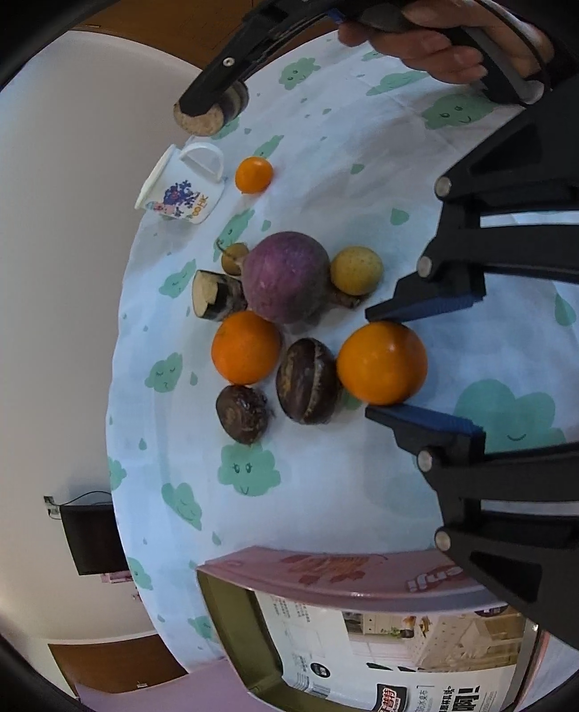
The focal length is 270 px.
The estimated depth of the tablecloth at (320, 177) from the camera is 17.9 centimetres.
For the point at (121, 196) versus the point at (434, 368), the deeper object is the point at (121, 196).
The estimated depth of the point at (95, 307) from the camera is 92.2 centimetres.
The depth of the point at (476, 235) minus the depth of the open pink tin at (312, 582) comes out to -4.2 centimetres.
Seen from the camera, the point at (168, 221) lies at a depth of 34.4 centimetres.
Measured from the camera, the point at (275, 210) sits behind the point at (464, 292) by 14.2 centimetres.
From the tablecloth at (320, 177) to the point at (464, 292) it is 17.3 centimetres.
